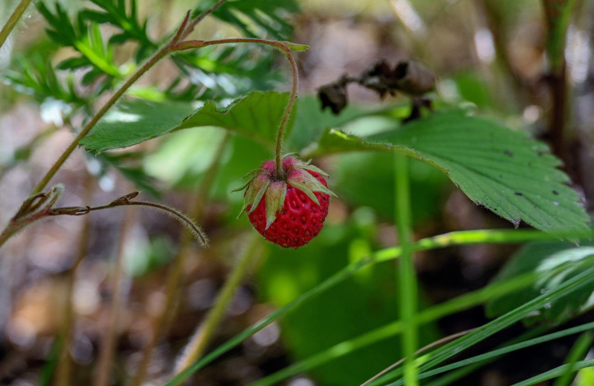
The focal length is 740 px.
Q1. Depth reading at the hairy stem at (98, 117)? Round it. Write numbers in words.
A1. eleven centimetres

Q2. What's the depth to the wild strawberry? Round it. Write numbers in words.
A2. ten centimetres

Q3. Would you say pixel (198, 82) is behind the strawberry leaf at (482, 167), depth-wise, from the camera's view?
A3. yes

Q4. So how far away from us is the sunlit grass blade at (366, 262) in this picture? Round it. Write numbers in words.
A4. twelve centimetres

